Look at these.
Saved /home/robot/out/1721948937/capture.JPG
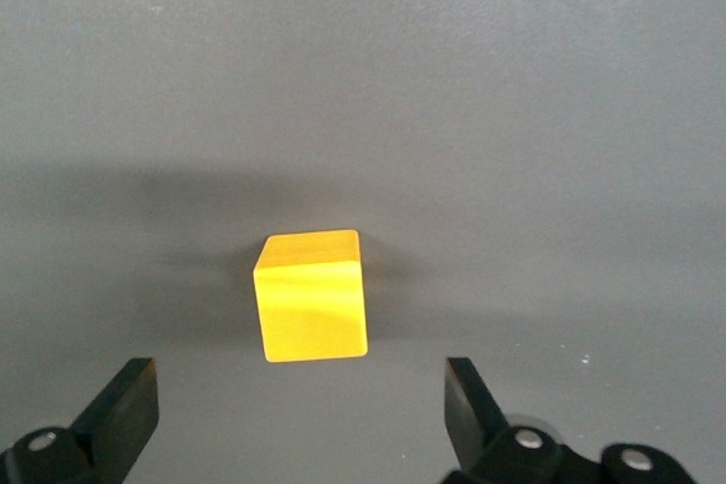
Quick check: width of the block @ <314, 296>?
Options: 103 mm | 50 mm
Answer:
50 mm
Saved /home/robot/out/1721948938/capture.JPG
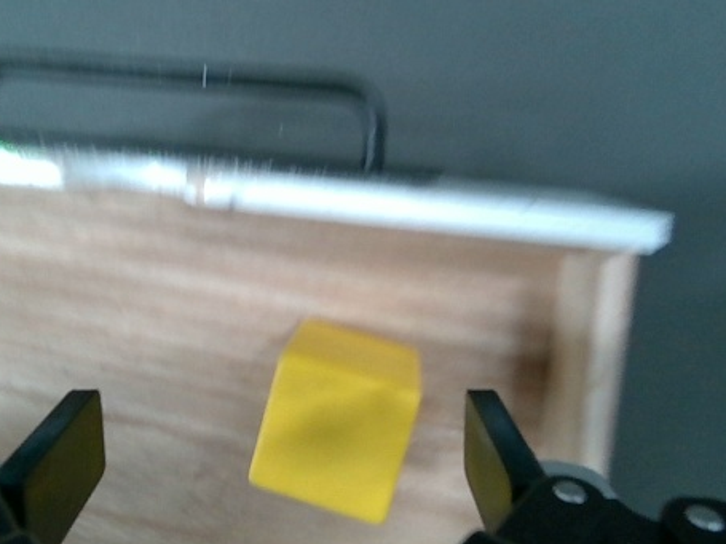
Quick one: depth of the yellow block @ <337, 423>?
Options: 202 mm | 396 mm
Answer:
202 mm
